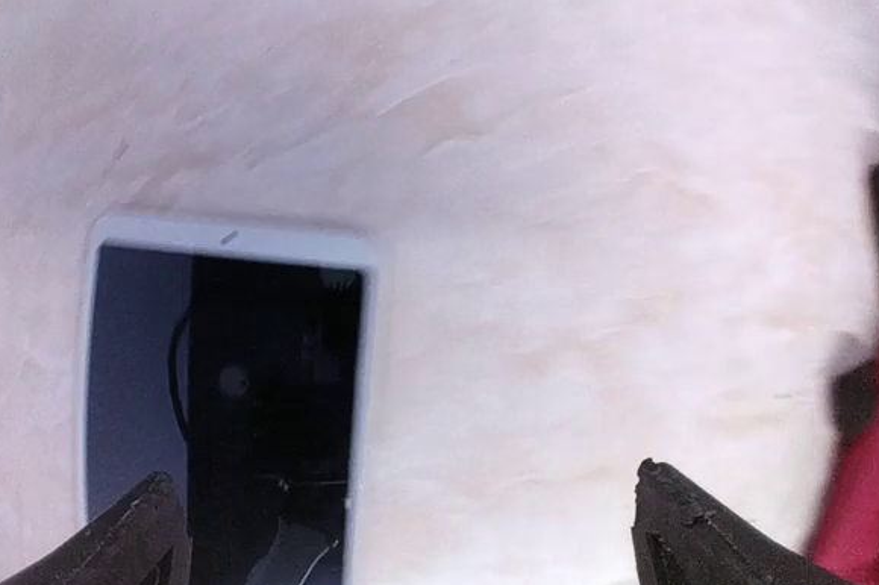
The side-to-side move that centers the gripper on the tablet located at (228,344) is 6.8 centimeters left.
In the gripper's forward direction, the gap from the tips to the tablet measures 9.7 centimeters.
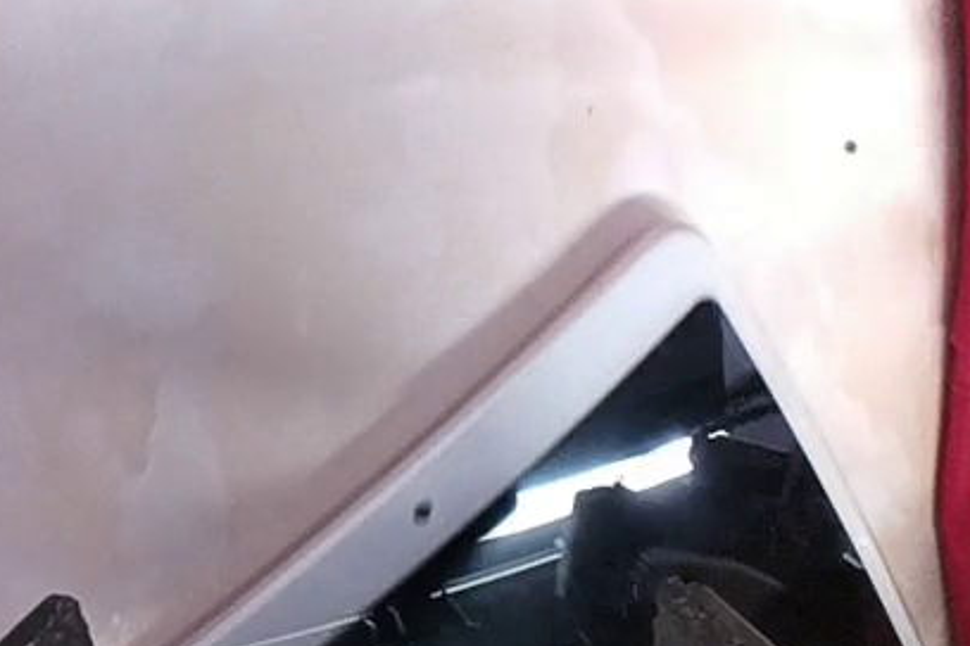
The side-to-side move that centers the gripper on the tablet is 1.3 centimeters right.
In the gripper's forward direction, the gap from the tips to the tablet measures 2.0 centimeters.
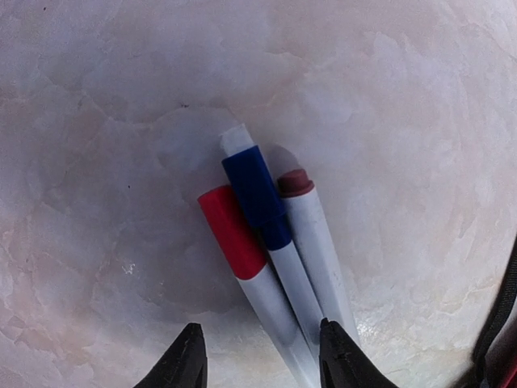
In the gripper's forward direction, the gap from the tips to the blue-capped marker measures 1.2 centimeters.
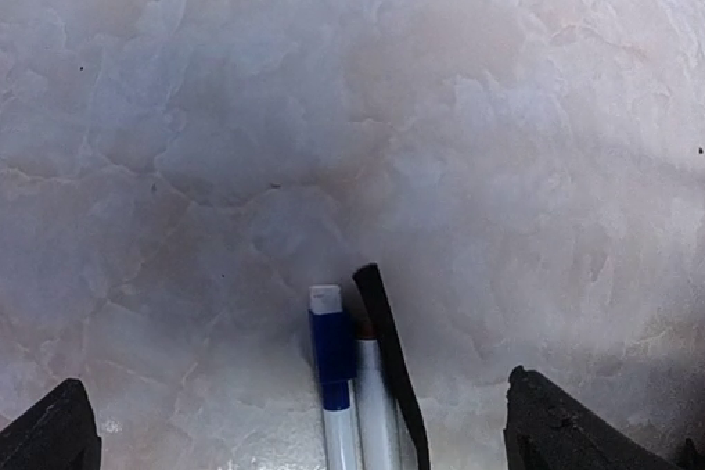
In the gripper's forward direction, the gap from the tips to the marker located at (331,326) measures 4.8 centimeters.
